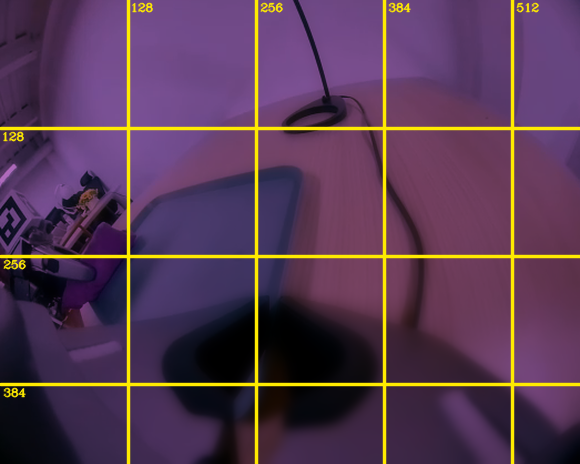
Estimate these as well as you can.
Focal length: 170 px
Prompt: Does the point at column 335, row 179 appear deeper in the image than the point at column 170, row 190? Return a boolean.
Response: False

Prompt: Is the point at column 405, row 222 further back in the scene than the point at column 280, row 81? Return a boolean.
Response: False

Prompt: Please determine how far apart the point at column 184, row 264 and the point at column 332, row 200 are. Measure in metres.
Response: 0.165

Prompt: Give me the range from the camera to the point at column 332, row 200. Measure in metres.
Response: 0.160

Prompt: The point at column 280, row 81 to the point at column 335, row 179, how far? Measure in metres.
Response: 0.746

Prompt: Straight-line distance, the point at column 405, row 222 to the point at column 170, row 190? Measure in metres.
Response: 0.453

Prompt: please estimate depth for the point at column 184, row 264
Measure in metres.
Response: 0.156

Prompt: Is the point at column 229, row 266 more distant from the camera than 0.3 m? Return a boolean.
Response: False

